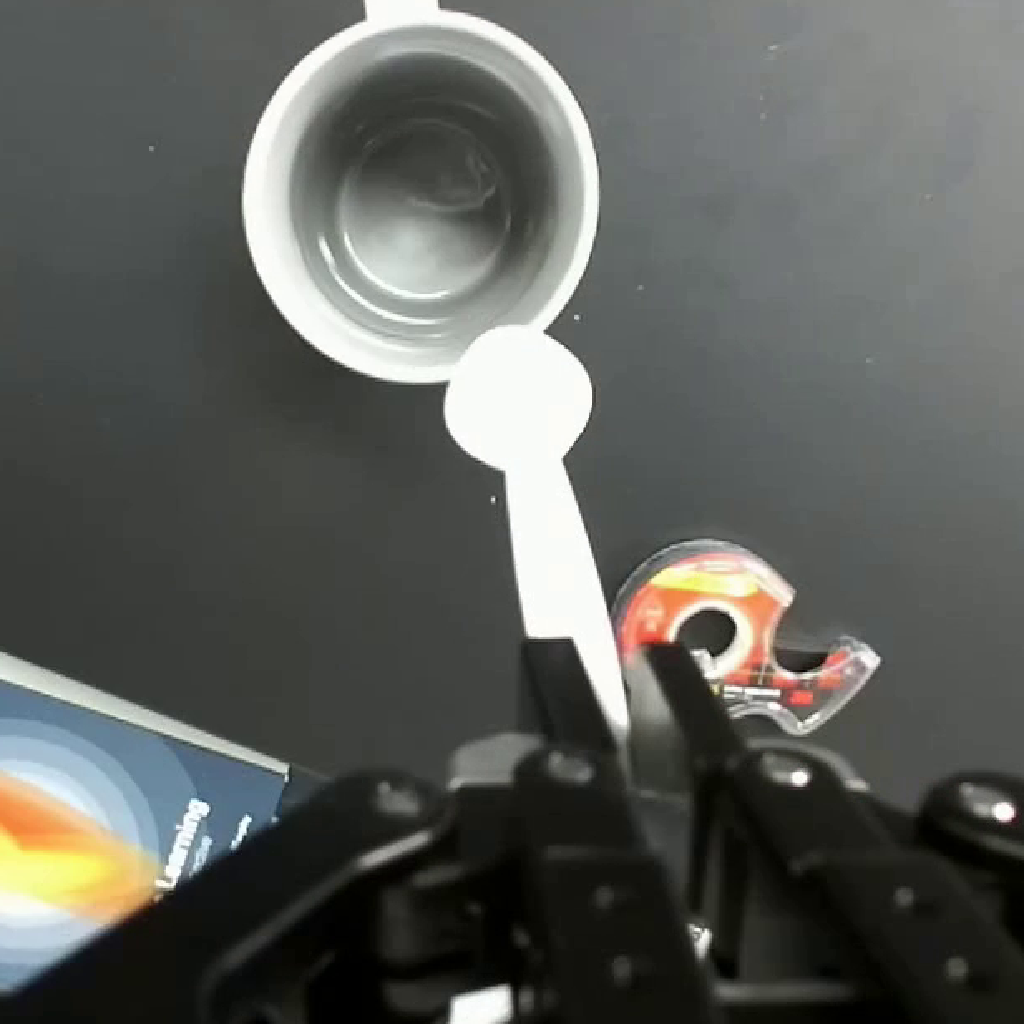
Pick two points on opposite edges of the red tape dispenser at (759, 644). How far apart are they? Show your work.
Physical size ~ 9.8 cm
Opposite edges: (633, 572), (852, 697)
Apparent size = sqrt((852 - 633)**2 + (697 - 572)**2) = 252 px
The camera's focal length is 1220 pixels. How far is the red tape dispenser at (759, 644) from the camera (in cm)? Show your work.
Distance = focal length * physical size / apparent size = 1220 * 9.8 / 252 = 47.4 cm
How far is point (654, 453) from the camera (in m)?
0.438
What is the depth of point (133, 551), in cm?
45.6
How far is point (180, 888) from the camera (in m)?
0.107
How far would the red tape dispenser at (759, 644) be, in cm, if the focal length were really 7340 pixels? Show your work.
Distance = focal length * physical size / apparent size = 7340 * 9.8 / 252 = 285.4 cm
